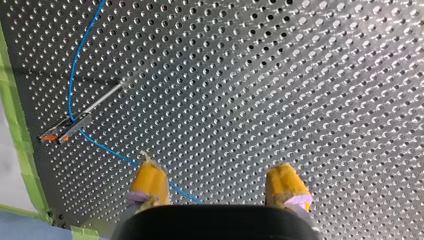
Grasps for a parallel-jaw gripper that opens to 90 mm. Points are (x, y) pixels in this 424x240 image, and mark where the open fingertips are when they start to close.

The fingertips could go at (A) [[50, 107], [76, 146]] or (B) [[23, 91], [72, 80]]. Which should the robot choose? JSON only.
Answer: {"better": "A", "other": "misses"}

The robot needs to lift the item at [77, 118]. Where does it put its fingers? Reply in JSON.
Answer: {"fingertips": [[38, 116], [92, 140]]}

